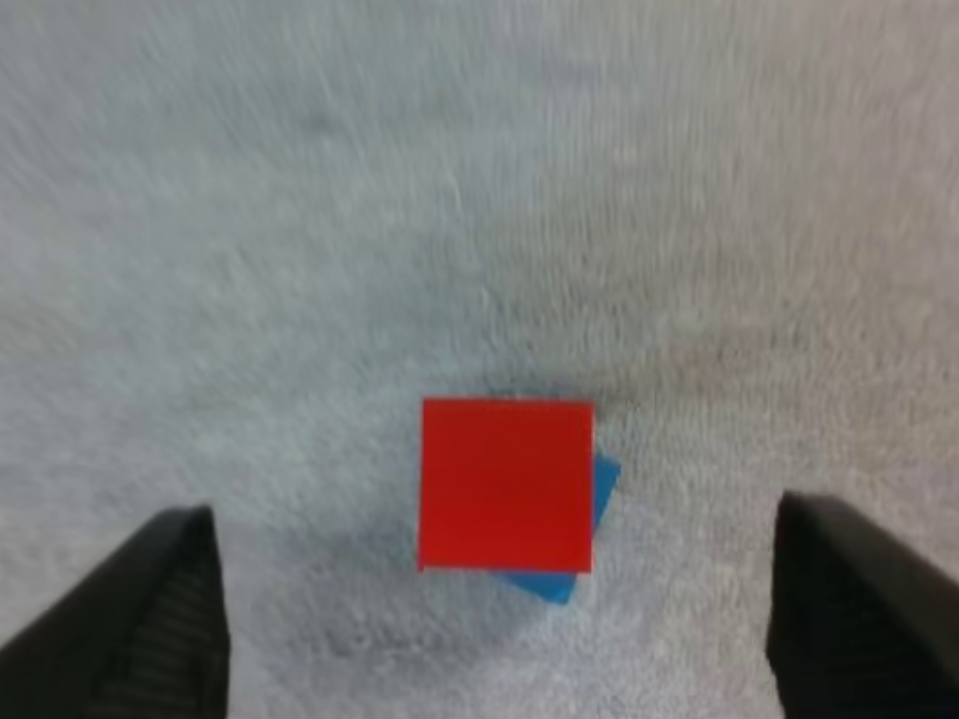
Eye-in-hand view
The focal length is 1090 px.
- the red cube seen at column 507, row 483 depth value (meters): 0.25
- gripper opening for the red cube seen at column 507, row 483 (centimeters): 4
